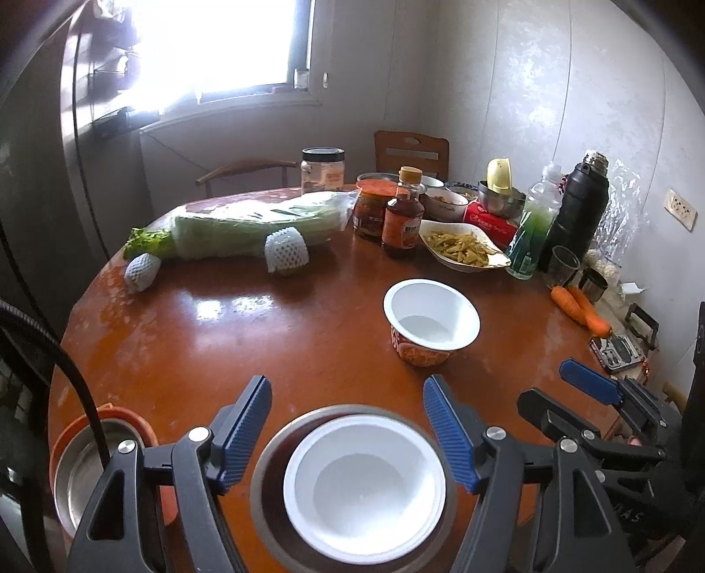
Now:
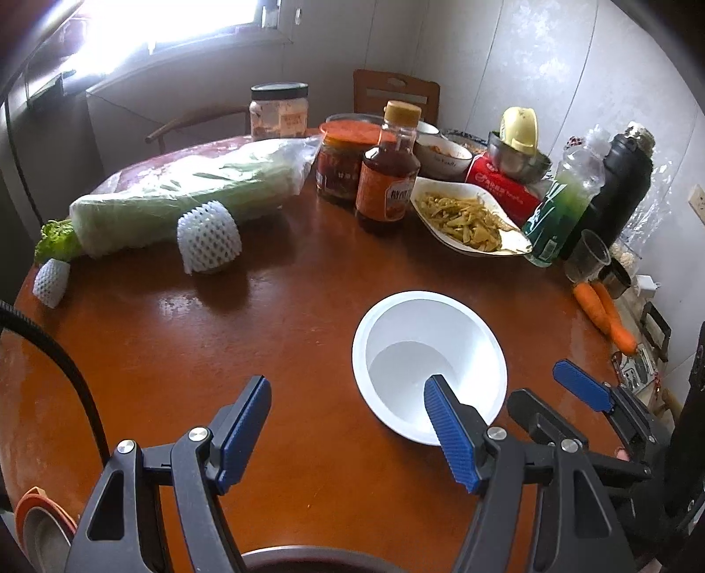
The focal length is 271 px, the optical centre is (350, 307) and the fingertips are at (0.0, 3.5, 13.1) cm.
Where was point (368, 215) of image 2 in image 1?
[391, 245]
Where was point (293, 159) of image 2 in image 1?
[340, 205]
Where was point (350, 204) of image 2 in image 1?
[377, 239]
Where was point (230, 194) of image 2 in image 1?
[299, 225]
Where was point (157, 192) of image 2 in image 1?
[247, 218]
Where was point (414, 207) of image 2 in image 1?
[422, 239]
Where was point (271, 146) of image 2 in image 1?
[325, 196]
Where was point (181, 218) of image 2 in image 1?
[270, 235]
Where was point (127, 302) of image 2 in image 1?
[215, 291]
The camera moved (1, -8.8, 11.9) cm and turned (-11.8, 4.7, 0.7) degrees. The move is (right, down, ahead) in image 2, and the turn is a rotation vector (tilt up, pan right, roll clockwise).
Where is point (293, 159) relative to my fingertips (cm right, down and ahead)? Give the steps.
In image 1: (340, 205)
Lens distortion: too large to triangulate
Estimated depth ≈ 25.3 cm
Right of the camera ≈ -6.1 cm
Down from the camera ≈ -15.8 cm
From the fingertips = (right, down, depth) − fingertips = (-6.1, -15.8, 25.3) − (0.0, 3.5, 13.1) = (-6.1, -19.3, 12.2) cm
If I closed now, would that point be between the fingertips? no
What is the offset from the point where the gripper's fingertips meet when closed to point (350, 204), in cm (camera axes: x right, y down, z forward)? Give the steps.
In image 1: (377, 239)
Lens distortion: too large to triangulate
Estimated depth ≈ 33.1 cm
Right of the camera ≈ 0.0 cm
Down from the camera ≈ -13.3 cm
From the fingertips = (right, down, depth) − fingertips = (0.0, -13.3, 33.1) − (0.0, 3.5, 13.1) = (0.0, -16.8, 20.0) cm
If I closed now, would that point be between the fingertips? no
